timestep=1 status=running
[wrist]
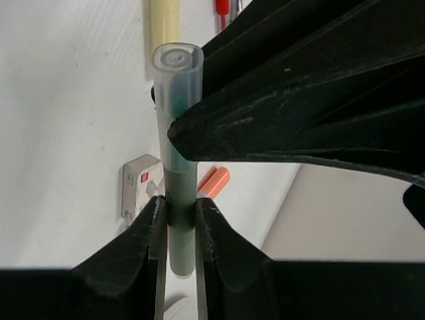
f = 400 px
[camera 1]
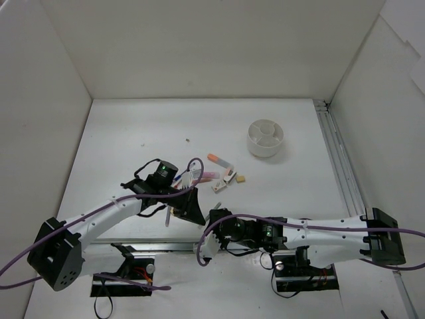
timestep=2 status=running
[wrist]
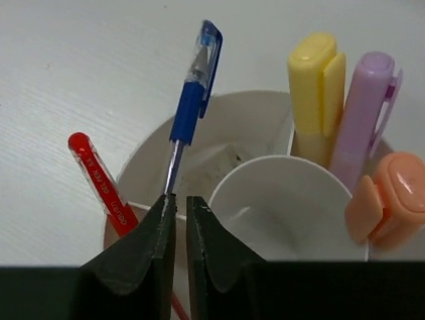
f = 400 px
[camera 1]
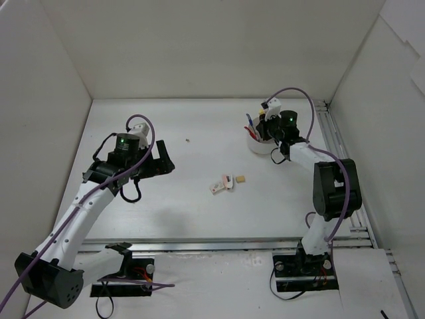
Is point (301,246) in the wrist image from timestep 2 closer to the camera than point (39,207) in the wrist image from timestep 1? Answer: yes
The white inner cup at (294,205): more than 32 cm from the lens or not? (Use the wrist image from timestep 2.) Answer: no
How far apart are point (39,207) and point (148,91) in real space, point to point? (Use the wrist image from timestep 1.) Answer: around 11.8 cm
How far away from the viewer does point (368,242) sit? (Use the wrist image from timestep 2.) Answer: around 16.0 cm
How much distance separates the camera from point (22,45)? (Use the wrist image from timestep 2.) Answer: around 30.2 cm
